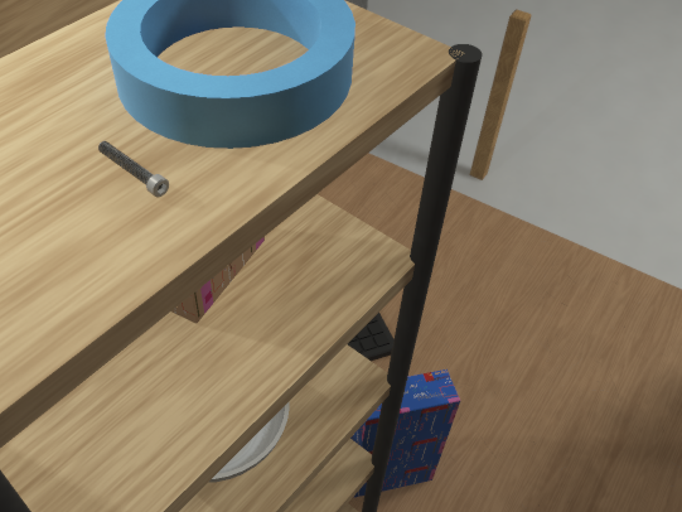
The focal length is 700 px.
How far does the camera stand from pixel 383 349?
0.906m

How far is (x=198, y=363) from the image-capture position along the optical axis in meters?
0.379

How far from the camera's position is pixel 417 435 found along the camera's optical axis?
70.6cm

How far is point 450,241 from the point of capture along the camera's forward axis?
1.059 meters

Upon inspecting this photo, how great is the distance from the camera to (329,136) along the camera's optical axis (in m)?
0.289

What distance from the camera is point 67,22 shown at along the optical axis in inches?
43.29

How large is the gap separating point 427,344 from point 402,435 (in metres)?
0.248

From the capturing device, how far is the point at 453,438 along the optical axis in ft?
2.765

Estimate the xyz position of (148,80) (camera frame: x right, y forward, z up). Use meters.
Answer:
(-0.074, 0.269, 0.067)

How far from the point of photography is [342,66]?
0.287m

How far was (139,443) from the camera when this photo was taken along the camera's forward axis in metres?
0.346

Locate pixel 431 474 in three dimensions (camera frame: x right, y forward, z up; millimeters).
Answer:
(102, 792, -246)

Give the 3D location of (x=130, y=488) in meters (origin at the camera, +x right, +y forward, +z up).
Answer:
(-0.101, 0.330, -0.112)
